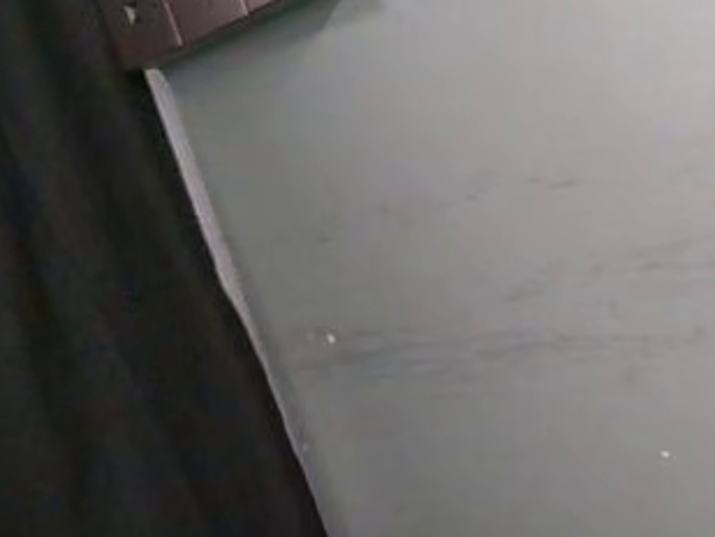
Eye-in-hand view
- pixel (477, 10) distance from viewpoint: 28.5 inches
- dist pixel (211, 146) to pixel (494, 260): 12.7 inches
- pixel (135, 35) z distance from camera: 35.5 inches
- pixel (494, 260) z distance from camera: 30.6 inches
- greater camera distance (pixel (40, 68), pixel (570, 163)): Pixel (40, 68)
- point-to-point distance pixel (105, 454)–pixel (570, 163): 21.4 inches
